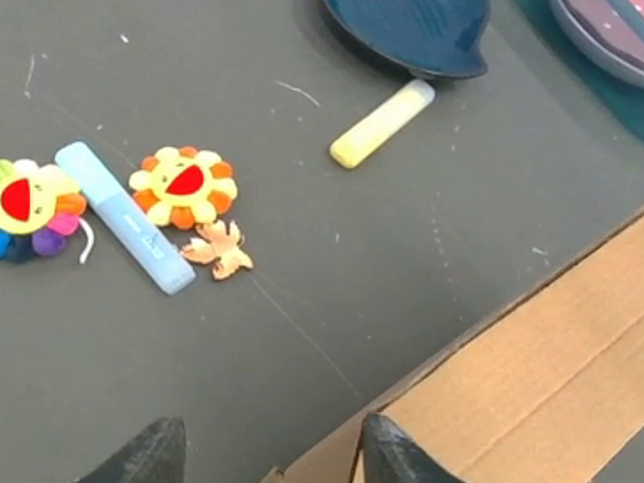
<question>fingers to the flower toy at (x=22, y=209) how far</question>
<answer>I estimate 0.312 m.</answer>
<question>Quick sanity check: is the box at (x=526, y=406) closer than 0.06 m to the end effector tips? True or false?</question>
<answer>False.</answer>
